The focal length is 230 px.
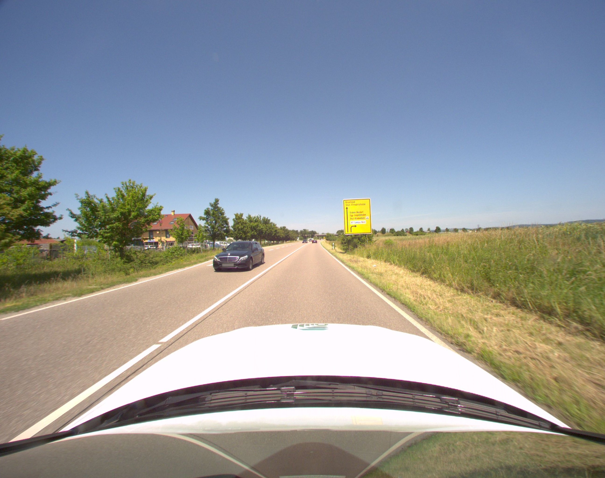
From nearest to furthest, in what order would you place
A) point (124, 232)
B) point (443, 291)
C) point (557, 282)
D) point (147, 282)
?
1. point (557, 282)
2. point (443, 291)
3. point (147, 282)
4. point (124, 232)

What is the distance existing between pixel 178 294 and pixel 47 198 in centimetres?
1269

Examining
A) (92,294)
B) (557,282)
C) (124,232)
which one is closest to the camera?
(557,282)

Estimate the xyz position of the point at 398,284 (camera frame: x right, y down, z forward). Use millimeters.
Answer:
(2814, 1413, 6939)

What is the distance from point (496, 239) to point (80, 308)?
1473 cm

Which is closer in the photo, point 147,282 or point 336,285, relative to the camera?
point 336,285

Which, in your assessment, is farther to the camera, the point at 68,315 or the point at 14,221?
the point at 14,221

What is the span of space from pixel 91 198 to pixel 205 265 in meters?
8.72

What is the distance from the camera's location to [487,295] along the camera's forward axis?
17.9 ft

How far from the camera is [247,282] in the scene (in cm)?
786

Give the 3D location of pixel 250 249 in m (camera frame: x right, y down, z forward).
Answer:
(-3.16, 0.64, 12.65)

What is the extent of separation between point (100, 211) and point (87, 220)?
1111mm

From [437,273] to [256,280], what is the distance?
6350 mm

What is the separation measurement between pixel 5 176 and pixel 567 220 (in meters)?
24.8

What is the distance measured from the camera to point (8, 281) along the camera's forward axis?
13.5 meters

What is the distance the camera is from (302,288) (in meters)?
6.98

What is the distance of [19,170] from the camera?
11738 millimetres

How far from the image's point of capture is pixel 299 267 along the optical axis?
12.1m

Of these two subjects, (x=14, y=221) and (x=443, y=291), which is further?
(x=14, y=221)

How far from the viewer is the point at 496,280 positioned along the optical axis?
570cm

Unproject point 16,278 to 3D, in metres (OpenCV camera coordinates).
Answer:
(-17.95, 2.50, 14.02)

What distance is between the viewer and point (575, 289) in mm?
4271

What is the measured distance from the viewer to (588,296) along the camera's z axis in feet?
13.5
